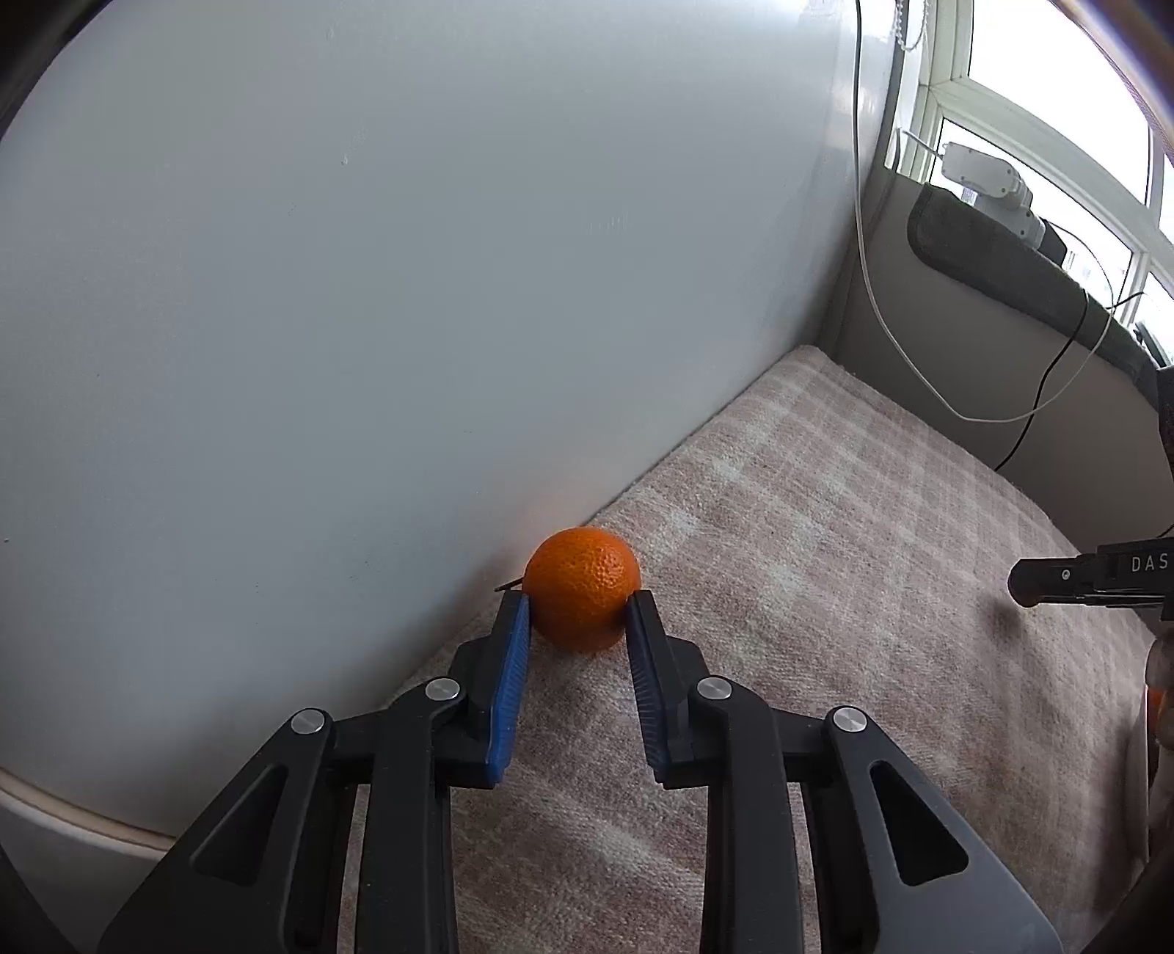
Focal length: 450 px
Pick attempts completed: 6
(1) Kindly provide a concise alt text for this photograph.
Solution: An orange citrus fruit positioned between the jaws of a black gripper.
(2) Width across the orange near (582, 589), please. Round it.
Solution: 3 cm
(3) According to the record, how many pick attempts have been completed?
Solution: 6 pick attempts
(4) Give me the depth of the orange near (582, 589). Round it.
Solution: 11 cm
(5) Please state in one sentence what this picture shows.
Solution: The picture shows a dark two-jawed gripper with an orange fruit between its tips, above a checked cloth surface beside a smooth pale panel.
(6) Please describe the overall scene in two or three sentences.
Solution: A black gripper reaches in from the bottom of the view, with a round orange fruit between its fingertips. A beige checked fabric covers the surface below, and a large smooth grey-white panel rises on the left. Bright windows, hanging cables and a white device are visible at the upper right, while another dark tool bearing partial lettering enters from the right edge.
